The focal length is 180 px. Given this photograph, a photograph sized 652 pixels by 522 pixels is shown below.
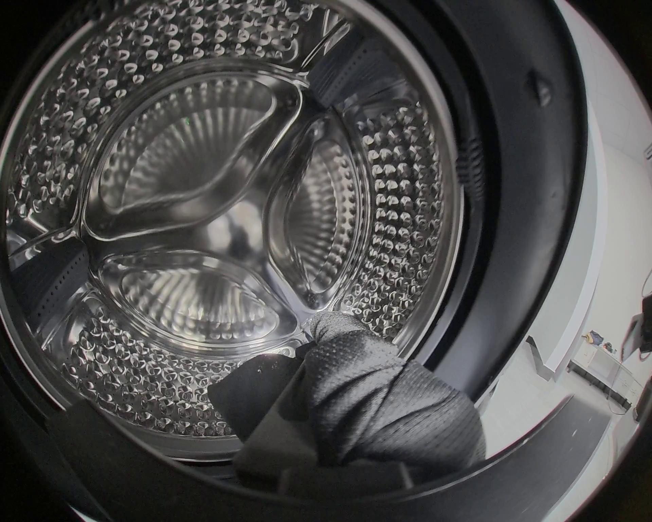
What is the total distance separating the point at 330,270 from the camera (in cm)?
38.3

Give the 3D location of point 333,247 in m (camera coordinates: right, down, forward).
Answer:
(0.016, -0.026, 0.382)

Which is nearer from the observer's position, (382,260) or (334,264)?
(382,260)

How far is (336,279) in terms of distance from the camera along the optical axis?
1.262 ft

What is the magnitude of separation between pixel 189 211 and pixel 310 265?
0.226m

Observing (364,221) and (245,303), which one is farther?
(364,221)

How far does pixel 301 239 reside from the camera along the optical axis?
1.022 feet

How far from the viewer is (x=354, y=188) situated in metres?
0.344

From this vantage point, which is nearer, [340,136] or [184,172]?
[184,172]

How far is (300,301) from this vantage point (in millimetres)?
348

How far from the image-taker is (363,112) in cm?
22.4

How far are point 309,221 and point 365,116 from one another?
20.3 cm

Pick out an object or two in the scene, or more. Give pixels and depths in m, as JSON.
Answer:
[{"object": "steel drum", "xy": [203, 196], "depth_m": 0.194}]

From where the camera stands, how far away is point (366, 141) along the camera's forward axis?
0.263 metres

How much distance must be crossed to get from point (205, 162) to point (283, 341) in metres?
0.350

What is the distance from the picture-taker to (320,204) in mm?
330

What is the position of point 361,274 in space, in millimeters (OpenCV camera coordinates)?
(73, 29, 360)

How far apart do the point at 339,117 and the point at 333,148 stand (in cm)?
5.6
